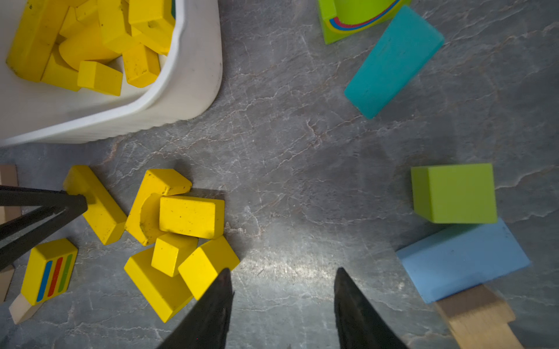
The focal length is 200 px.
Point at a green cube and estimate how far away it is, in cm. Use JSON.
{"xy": [453, 194], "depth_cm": 10.8}
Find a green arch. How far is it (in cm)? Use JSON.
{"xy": [348, 21], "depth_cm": 13.7}
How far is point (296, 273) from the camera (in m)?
0.162
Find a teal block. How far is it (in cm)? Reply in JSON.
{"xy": [393, 60], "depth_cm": 11.9}
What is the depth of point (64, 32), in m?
0.196
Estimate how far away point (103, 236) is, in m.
0.204
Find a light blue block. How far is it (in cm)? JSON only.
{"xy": [463, 259], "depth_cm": 11.9}
